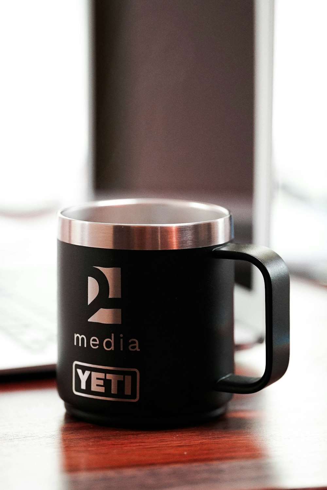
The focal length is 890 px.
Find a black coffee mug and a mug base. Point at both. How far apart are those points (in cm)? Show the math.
Black coffee mug: pixel (157, 312), depth ≈ 44.5 cm
Mug base: pixel (143, 419), depth ≈ 45.2 cm
Offset across the image ≈ 5.5 cm
Depth offset = 45.2 − 44.5 = 0.7 cm
Straight-line distance = √(offset across the image² + depth offset²) = √(5.5² + 0.7²) = 5.5 cm
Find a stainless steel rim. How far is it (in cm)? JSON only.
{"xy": [142, 232], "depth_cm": 44.0}
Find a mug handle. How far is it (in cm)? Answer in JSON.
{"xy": [272, 315], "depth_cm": 44.2}
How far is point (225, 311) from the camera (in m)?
0.467
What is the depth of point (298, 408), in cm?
49.3
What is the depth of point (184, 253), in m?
0.445
